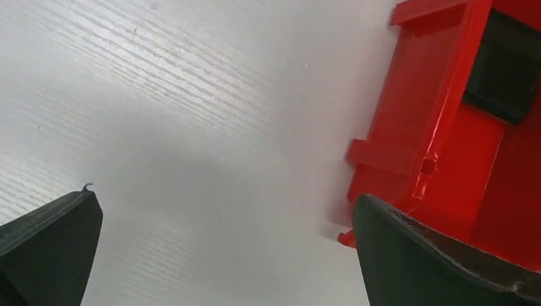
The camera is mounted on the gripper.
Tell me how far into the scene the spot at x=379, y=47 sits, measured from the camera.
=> Looks like 28.5 cm.
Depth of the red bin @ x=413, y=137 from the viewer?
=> 23.6 cm or so.
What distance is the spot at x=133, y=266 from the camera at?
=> The spot at x=133, y=266 sits about 25.5 cm away.
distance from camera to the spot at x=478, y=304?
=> I'd estimate 7.2 cm.
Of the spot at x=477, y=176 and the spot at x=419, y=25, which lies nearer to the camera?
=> The spot at x=419, y=25, it seems.
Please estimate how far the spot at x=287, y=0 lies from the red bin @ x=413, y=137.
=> Best guess: 10.8 cm.
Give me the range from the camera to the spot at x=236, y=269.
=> It's about 27.3 cm away.
